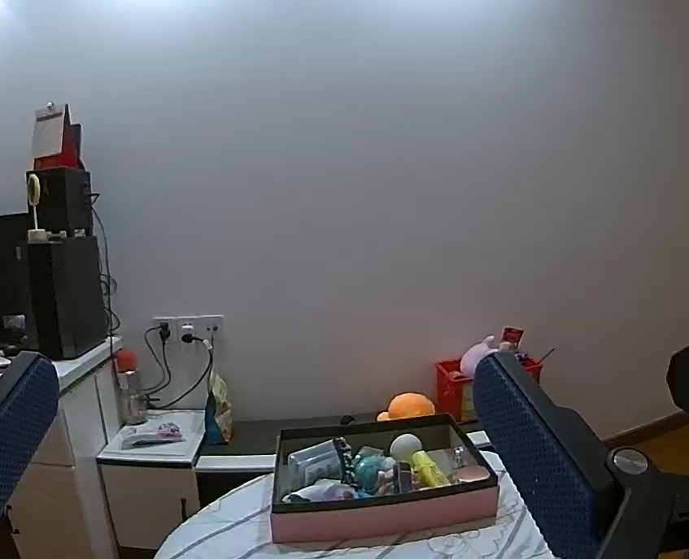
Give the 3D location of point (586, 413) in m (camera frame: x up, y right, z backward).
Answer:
(-0.576, 1.014, -1.858)

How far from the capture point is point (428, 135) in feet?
5.515

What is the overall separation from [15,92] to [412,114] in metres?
1.507

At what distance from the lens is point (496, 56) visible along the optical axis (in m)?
1.682

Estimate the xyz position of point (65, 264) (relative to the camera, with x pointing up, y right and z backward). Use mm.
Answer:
(26, -812, -1310)

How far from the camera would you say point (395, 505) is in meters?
0.556

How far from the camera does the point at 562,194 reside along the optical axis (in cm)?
175.7

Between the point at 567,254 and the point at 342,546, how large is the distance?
1.552 meters

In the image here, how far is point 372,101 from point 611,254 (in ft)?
3.676

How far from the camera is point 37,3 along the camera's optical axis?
58.22 inches

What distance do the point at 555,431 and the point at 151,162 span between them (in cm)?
171.1

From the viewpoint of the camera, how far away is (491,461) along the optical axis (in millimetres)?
712

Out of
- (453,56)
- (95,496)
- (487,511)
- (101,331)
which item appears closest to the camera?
(487,511)

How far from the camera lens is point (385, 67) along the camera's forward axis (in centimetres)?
164.3

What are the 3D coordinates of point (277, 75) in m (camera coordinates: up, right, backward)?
(0.695, -0.217, -1.607)

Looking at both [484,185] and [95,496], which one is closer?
[95,496]

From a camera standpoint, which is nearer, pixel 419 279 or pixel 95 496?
pixel 95 496

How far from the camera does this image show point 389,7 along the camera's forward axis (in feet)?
5.326

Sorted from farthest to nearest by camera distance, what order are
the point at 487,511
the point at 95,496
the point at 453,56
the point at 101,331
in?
1. the point at 453,56
2. the point at 101,331
3. the point at 95,496
4. the point at 487,511

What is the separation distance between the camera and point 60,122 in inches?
51.62

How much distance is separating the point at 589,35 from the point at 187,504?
2236mm

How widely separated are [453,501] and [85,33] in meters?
1.866

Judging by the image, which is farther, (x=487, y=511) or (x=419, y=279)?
(x=419, y=279)
